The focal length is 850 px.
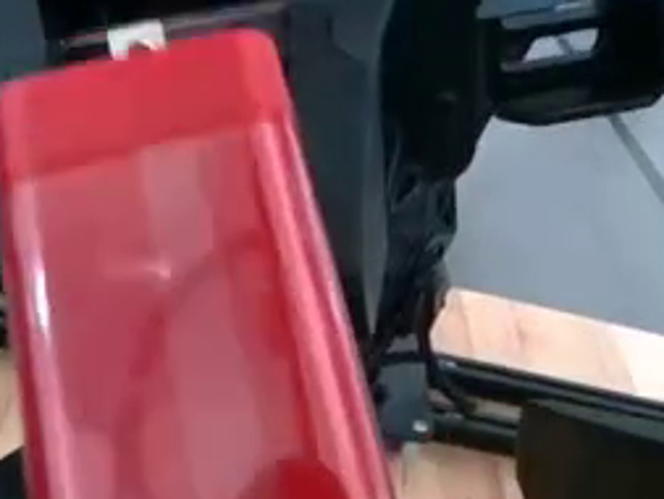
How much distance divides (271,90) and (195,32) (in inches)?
3.07

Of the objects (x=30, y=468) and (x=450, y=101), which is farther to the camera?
(x=450, y=101)

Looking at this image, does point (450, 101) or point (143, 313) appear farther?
point (450, 101)

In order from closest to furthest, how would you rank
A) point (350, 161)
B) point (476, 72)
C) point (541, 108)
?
1. point (350, 161)
2. point (476, 72)
3. point (541, 108)

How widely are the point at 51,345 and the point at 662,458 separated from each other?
0.057 metres

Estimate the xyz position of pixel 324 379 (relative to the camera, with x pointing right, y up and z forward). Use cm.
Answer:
(-0.1, -1.1, 7.2)

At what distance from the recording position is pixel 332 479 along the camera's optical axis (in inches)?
2.75

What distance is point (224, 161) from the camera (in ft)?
0.256

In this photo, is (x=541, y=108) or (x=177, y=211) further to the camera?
(x=541, y=108)

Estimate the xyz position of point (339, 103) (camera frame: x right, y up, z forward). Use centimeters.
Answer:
(0.1, 2.0, 11.8)

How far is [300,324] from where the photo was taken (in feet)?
0.241

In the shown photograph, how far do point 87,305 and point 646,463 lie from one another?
54 millimetres

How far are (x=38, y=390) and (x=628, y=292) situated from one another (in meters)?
2.722

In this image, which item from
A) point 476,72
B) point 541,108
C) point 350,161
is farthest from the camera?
point 541,108

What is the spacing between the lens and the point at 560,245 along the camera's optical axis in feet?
9.067

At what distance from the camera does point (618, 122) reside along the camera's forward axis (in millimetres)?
3781

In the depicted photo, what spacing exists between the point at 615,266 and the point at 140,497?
2.827 metres

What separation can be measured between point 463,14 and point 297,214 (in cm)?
8.4

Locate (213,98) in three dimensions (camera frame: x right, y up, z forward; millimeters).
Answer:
(-11, 14, 81)

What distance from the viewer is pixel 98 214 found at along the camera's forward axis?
0.077 meters

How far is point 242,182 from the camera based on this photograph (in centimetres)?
7.8

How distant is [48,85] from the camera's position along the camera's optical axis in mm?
83

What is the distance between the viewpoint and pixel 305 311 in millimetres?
74
